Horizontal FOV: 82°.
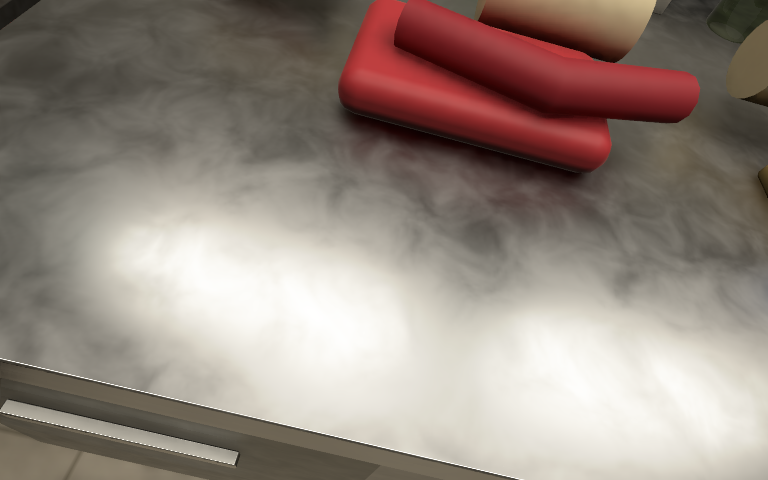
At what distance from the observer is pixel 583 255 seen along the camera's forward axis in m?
0.40

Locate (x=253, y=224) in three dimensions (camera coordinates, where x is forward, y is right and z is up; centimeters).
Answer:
(35.5, -10.4, 1.2)

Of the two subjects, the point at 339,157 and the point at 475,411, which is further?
the point at 339,157

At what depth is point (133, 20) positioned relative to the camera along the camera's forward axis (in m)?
0.48

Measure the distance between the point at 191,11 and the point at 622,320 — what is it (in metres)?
0.55

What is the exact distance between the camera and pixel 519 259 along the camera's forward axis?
1.263 feet

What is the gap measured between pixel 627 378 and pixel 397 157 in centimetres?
26.9

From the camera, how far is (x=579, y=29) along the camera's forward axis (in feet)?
1.68

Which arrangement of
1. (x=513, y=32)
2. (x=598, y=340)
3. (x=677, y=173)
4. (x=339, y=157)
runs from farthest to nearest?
(x=513, y=32) > (x=677, y=173) > (x=339, y=157) > (x=598, y=340)

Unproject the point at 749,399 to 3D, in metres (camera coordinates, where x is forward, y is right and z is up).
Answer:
(0.347, 0.285, -0.125)

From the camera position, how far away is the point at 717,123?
575mm

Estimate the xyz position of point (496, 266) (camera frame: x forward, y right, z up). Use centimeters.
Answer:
(37.6, 9.5, -2.2)

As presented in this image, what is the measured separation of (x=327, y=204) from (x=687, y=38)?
27.06 inches

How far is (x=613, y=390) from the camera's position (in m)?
0.33

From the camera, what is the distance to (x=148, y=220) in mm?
340

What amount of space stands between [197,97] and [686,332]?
1.596 ft

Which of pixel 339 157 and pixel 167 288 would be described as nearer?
pixel 167 288

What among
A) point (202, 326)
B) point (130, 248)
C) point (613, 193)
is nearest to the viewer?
point (202, 326)

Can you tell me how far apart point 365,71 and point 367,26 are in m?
0.08

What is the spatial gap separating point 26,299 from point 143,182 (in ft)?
0.38

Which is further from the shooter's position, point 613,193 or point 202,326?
point 613,193

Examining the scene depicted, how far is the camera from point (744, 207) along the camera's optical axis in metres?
0.48

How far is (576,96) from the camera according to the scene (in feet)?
1.33
